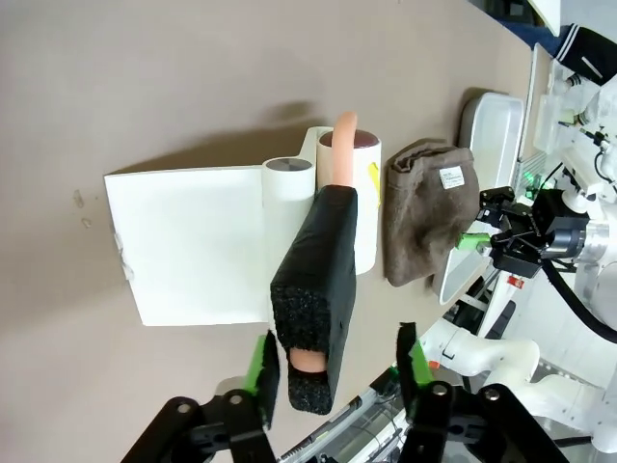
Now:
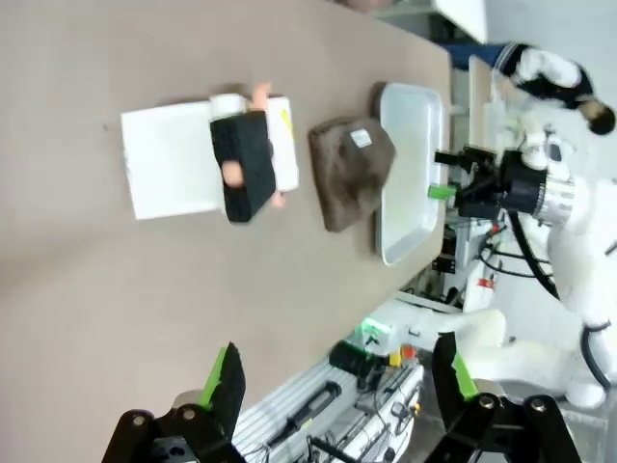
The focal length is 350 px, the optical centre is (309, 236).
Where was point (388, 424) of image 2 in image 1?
[399, 430]
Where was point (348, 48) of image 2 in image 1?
[445, 46]
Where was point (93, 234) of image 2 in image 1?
[84, 352]
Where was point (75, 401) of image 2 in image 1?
out of view
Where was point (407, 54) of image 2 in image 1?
[499, 53]
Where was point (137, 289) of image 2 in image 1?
[150, 396]
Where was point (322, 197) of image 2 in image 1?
[390, 244]
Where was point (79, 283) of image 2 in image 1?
[73, 403]
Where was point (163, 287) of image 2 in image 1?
[184, 388]
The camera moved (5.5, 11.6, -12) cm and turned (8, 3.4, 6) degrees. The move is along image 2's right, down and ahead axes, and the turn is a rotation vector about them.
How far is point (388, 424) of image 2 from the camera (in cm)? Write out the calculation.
Same point in image 1: (399, 430)
Lens distortion: too large to triangulate
Estimated depth: about 110.8 cm
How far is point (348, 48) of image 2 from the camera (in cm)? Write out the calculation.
Same point in image 1: (445, 46)
Lens distortion: too large to triangulate
Estimated depth: about 50.6 cm
